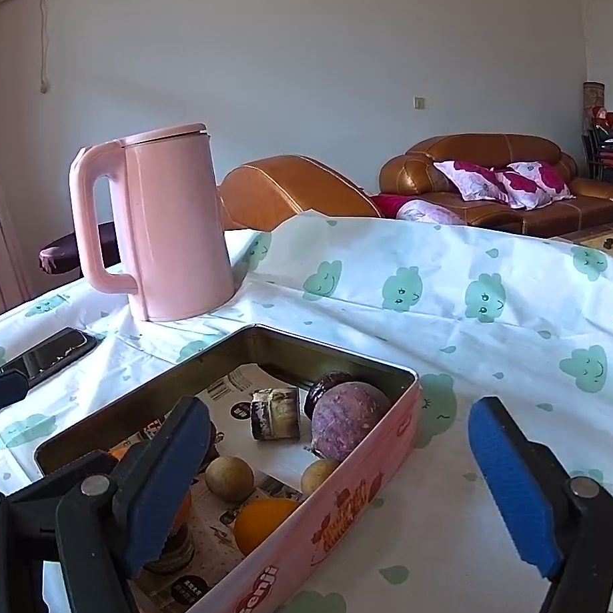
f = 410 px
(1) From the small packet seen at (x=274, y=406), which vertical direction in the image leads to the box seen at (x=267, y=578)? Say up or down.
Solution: down
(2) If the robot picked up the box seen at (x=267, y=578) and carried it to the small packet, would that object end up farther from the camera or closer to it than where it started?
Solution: farther
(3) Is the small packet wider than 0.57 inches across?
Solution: yes
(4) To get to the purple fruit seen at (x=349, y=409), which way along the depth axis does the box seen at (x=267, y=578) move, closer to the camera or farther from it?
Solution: farther
